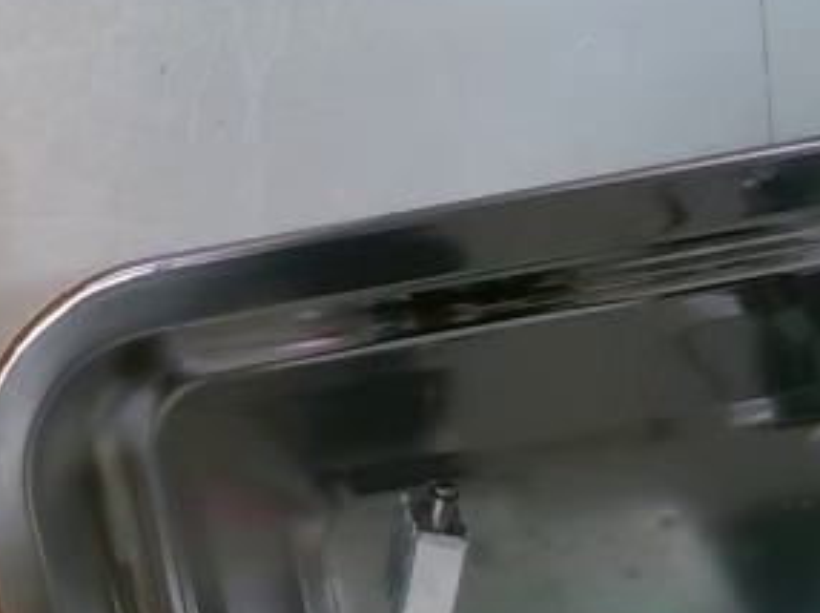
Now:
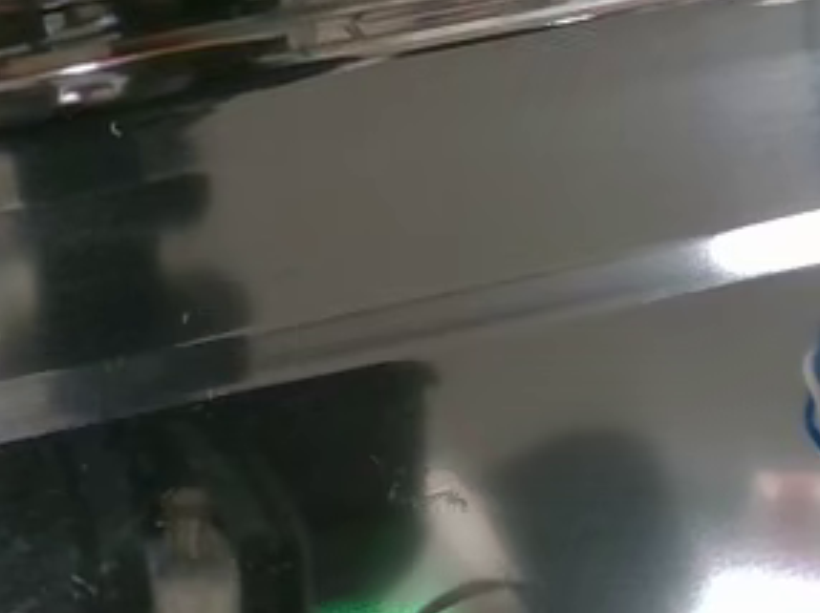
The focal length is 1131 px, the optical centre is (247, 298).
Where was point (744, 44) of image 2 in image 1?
out of view
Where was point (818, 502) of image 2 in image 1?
out of view
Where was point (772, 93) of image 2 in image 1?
out of view
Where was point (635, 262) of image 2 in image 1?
out of view
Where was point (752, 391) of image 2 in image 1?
out of view
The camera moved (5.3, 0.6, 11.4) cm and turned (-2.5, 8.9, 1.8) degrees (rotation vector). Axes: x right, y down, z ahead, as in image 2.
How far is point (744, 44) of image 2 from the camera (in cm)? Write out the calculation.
Match in image 1: out of view, so can't triangulate
Depth by eye ≈ 11.1 cm
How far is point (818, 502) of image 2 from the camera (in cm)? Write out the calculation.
Match in image 1: out of view, so can't triangulate
Depth by eye ≈ 12.6 cm
